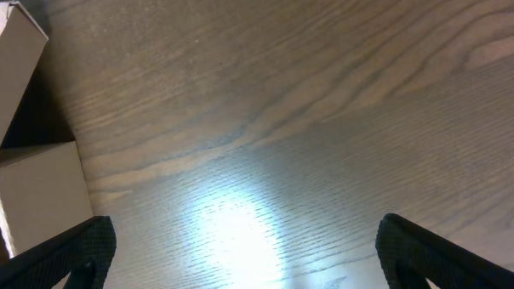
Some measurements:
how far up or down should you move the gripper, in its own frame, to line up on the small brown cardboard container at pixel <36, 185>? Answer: 2.7 inches down
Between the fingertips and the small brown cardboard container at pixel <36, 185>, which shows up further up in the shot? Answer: The small brown cardboard container at pixel <36, 185>
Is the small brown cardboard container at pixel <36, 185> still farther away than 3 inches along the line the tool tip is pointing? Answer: Yes
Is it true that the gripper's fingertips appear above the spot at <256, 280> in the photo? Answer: Yes
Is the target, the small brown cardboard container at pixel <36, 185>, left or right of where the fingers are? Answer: Left
